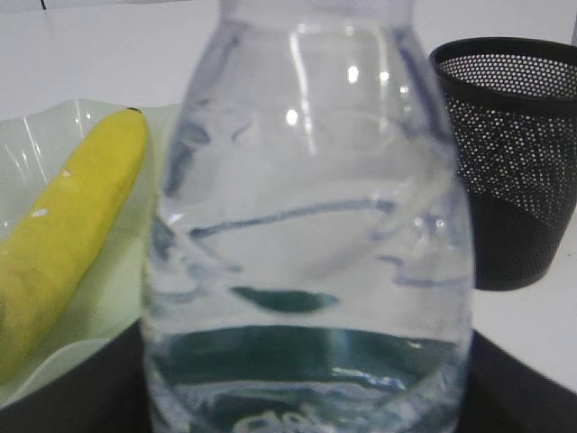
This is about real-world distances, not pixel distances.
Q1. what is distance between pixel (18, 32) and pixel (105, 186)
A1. 548 mm

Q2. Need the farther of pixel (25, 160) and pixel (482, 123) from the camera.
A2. pixel (25, 160)

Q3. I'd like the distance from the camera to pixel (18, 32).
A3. 643 mm

